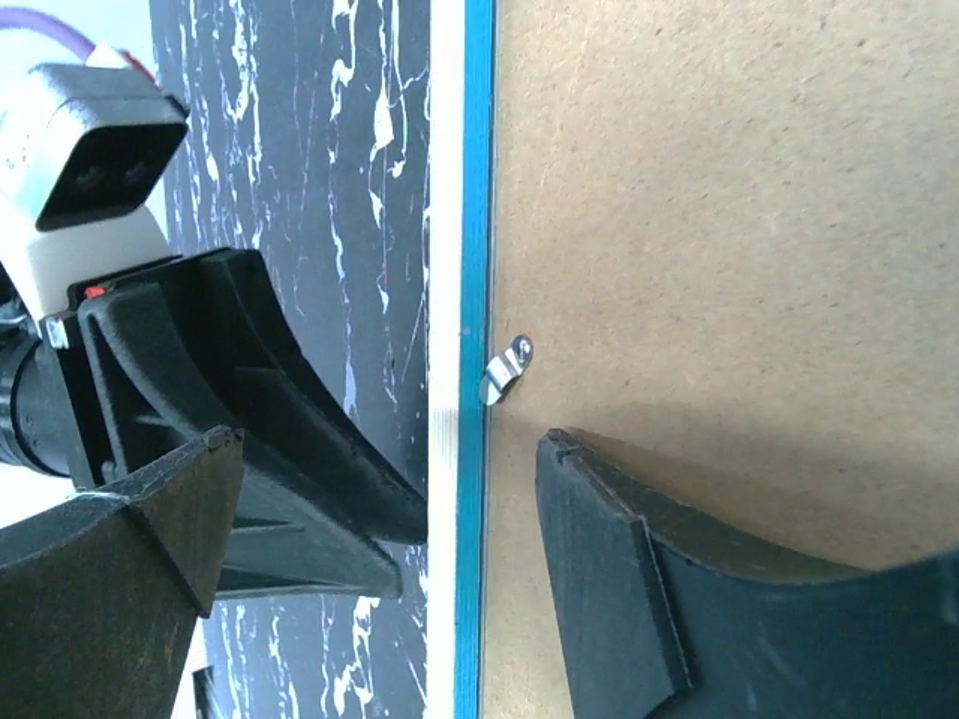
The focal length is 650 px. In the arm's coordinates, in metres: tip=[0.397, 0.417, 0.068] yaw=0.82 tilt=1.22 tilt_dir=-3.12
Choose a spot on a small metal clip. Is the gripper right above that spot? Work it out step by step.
Small metal clip: at (507, 366)
Where the gripper would land: (508, 425)
Offset right in the picture ≈ 0.001 m
Offset up in the picture ≈ 0.016 m
Picture right, in the arm's axes = (cos(yaw), sin(yaw)) = (cos(0.82), sin(0.82)) = (0.682, 0.731)
Picture up, in the arm's axes = (-sin(yaw), cos(yaw)) = (-0.731, 0.682)
Move = offset right × picture right + offset up × picture up = 0.001 × (0.682, 0.731) + 0.016 × (-0.731, 0.682) = (-0.011, 0.012) m
New position = tip + move = (0.397, 0.417) + (-0.011, 0.012) = (0.386, 0.429) m
Length of the move = √((-0.011)² + 0.012²) = 0.016 m
Lined up (within 0.02 m)? 0.016 < 0.02, so yes
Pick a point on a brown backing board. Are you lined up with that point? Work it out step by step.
Brown backing board: at (775, 158)
Where the gripper would land: (508, 425)
Offset right in the picture ≈ 0.067 m
Offset up in the picture ≈ 0.057 m
Picture right, in the arm's axes = (cos(yaw), sin(yaw)) = (cos(0.82), sin(0.82)) = (0.682, 0.731)
Picture up, in the arm's axes = (-sin(yaw), cos(yaw)) = (-0.731, 0.682)
Move = offset right × picture right + offset up × picture up = 0.067 × (0.682, 0.731) + 0.057 × (-0.731, 0.682) = (0.004, 0.088) m
New position = tip + move = (0.397, 0.417) + (0.004, 0.088) = (0.401, 0.505) m
Length of the move = √(0.004² + 0.088²) = 0.088 m
Lined up (within 0.02 m)? 0.088 ≥ 0.02, so no
